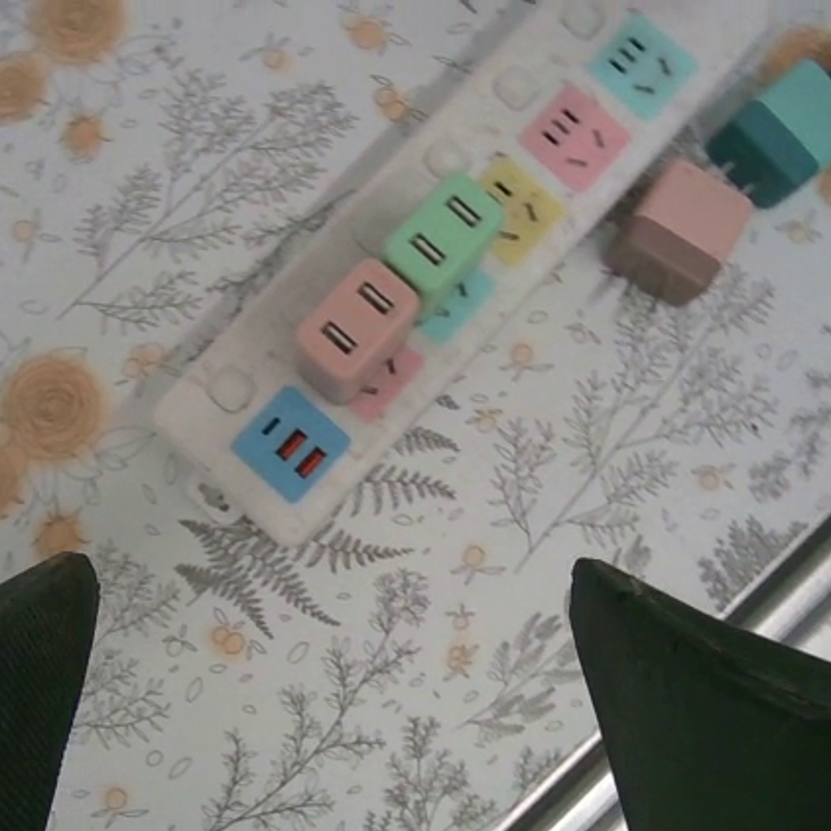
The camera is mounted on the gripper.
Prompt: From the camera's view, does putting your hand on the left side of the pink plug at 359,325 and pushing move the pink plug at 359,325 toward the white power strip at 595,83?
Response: yes

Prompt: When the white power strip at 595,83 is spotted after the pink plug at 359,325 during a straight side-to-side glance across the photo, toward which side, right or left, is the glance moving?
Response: right

